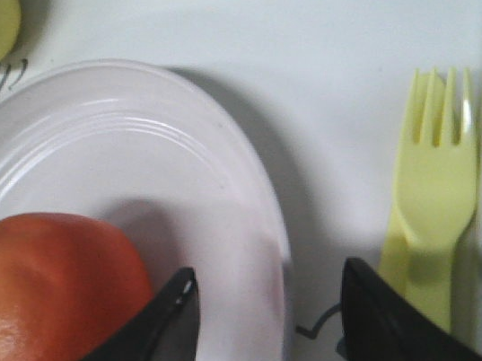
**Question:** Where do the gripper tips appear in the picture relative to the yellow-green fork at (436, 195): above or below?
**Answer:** In the picture, the gripper tips are below the yellow-green fork at (436, 195).

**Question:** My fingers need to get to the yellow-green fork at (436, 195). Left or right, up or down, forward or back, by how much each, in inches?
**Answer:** 1.9 inches to the right, 0.8 inches up and 0.9 inches forward, gripper frame.

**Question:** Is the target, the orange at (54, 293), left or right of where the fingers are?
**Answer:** Easy: left.

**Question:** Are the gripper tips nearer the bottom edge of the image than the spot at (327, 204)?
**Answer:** Yes.

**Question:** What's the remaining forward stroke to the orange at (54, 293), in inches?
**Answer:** Approx. 0.4 inches.

